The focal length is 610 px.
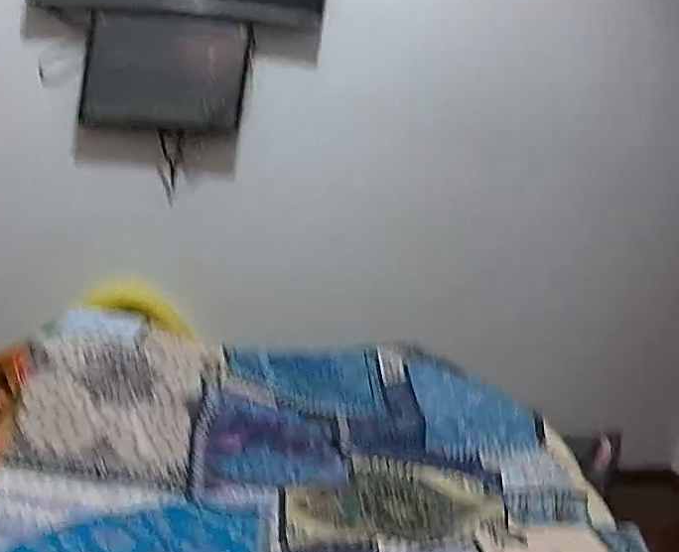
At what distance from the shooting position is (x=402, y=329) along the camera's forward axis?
1.748m

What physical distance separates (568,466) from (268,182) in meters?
1.043

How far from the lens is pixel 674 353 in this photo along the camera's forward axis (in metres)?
2.038

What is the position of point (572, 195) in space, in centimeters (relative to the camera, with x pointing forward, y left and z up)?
(179.7, -71.8, 27.4)

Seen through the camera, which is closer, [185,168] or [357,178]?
[185,168]

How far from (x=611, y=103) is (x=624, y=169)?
0.707 feet

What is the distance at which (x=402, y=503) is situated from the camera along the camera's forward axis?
1.977ft

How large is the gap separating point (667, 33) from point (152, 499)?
2.115 metres

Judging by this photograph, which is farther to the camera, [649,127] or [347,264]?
[649,127]

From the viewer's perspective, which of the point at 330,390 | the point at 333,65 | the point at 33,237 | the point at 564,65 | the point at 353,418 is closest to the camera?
the point at 353,418

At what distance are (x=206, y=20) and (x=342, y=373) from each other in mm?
940

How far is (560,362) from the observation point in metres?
1.912

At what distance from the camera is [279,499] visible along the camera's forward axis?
583 mm

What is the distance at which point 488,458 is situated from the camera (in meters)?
0.831

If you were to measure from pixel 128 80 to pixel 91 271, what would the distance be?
1.646 ft

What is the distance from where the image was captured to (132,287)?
1.532m

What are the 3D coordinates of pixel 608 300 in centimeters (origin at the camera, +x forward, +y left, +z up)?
(190.8, -89.6, -4.6)

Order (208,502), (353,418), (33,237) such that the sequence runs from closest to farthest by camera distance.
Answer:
1. (208,502)
2. (353,418)
3. (33,237)

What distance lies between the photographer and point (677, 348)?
203.8 centimetres

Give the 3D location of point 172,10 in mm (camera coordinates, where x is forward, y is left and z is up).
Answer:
(1364, 383, 669)

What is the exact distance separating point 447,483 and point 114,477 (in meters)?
0.376

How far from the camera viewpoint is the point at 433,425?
870 mm

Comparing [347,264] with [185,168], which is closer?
[185,168]
